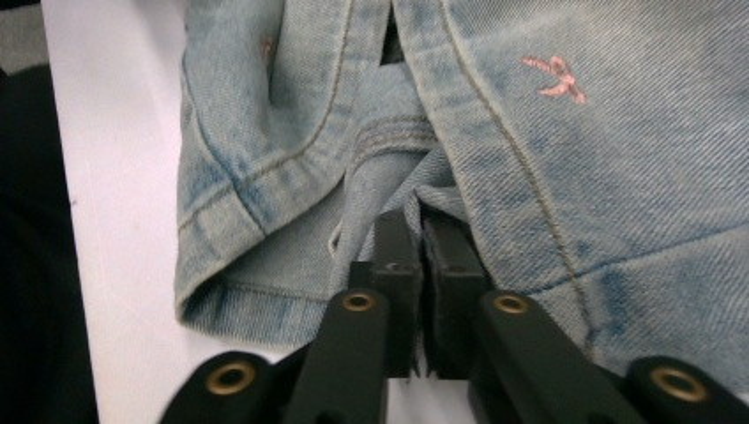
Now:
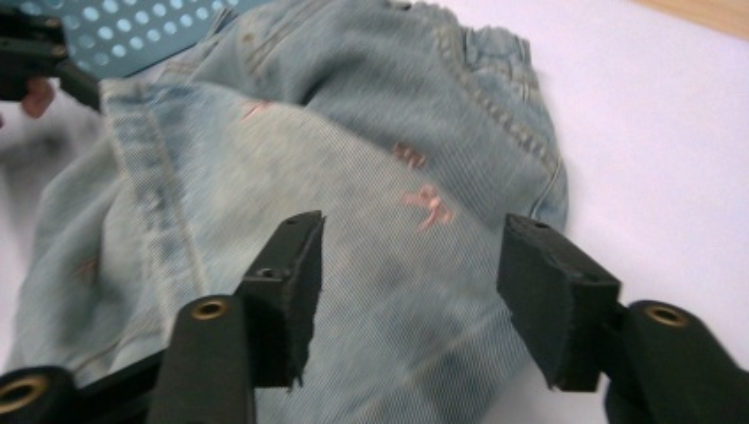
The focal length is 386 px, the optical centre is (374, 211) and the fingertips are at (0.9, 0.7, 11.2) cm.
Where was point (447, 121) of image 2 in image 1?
out of view
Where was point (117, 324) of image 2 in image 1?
[292, 133]
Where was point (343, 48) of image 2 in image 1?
out of view
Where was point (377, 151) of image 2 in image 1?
out of view
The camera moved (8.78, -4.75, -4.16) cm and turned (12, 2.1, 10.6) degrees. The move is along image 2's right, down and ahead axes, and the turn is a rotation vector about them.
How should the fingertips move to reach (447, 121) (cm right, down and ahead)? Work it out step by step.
Match in image 1: out of view, so can't triangulate
Depth by eye ≈ 19.1 cm
Right of the camera = (x − centre x) × depth / focal length = (447 − 374) × 19.1 / 386 = 3.6 cm
Down from the camera = (y − centre y) × depth / focal length = (121 − 211) × 19.1 / 386 = -4.5 cm
Offset = (right, down, depth) − fingertips = (3.6, -4.5, 19.1) − (0.9, 0.7, 11.2) = (2.7, -5.2, 7.9) cm
Would the fingertips close on that exact spot? no
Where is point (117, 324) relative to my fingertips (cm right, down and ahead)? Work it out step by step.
Match in image 1: (292, 133)
Lens distortion: small
With the camera's turn undone = (292, 133) rotated by (-12, -2.1, -10.6) degrees = (273, 232)
Parallax in x = 273 − 117 = 156 px
Pixels from centre = 273 − 374 = -101 px
Depth = (focal length × move right − pixels from centre × move ahead) / parallax = (386 × 8.78 − (-101) × (-4.16)) / 156 = (3389.08 − 420.16) / 156 = 2968.92 / 156 = 19.0 cm
Right of the camera ≈ -12.8 cm
Down from the camera ≈ 5.6 cm
Offset = (right, down, depth) − fingertips = (-12.8, 5.6, 19.0) − (0.9, 0.7, 11.2) = (-13.7, 4.9, 7.8) cm
Would the fingertips close on that exact spot? no
